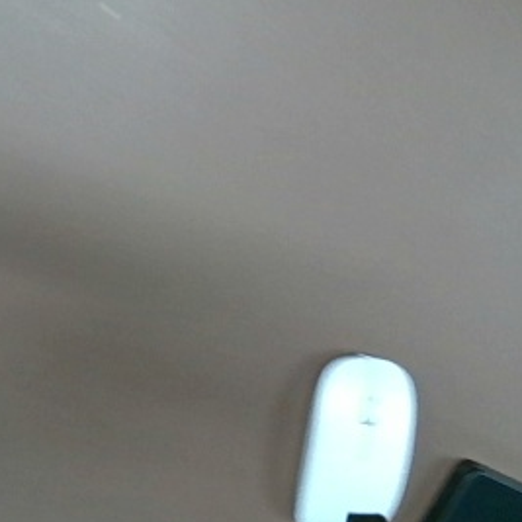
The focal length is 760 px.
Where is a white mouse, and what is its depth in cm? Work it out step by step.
Position in the image: (362, 429)
Endpoints: (308, 438), (411, 458)
Apparent size = sqrt((411 - 308)^2 + (458 - 438)^2) = 105 px
True size: about 6.3 cm
Depth = focal length * true size / apparent size = 760 * 6.3 / 105 = 45.6 cm
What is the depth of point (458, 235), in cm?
42.9
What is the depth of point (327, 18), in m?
0.390
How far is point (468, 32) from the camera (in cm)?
40.2
